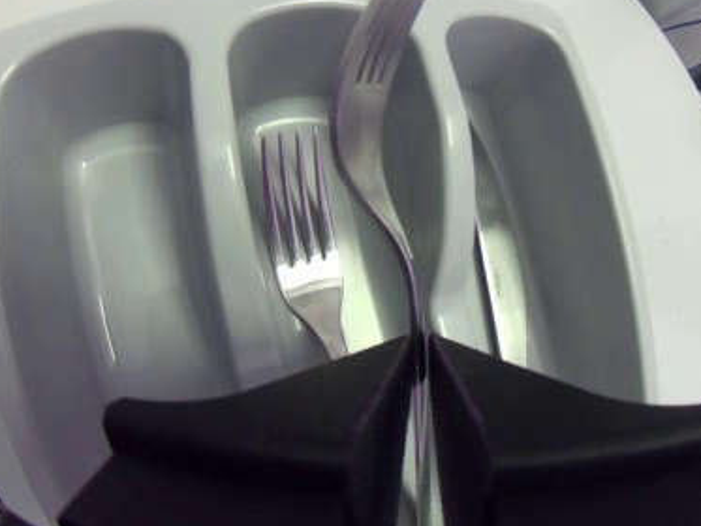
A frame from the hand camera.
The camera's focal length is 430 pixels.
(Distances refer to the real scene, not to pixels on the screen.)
Straight-line distance, the spot at pixel x=576, y=216 to the spot at pixel x=668, y=247: 13.8 cm.
A string stretched from the spot at pixel x=93, y=402 to the spot at pixel x=451, y=38 would measure 17.2 cm.
Depth comparison of the spot at pixel x=243, y=247 and the spot at pixel x=93, y=402: the farther is the spot at pixel x=93, y=402.
In this photo, of the spot at pixel x=592, y=29 and the spot at pixel x=104, y=42, the one closer to the camera is the spot at pixel x=104, y=42.
A string stretched from the spot at pixel x=104, y=42 to the spot at pixel x=592, y=29 would measure 28.7 cm.
The depth of the spot at pixel x=576, y=216 is 14.6 cm.
As for the spot at pixel x=451, y=38 and the spot at pixel x=668, y=247, the farther away is the spot at pixel x=668, y=247.
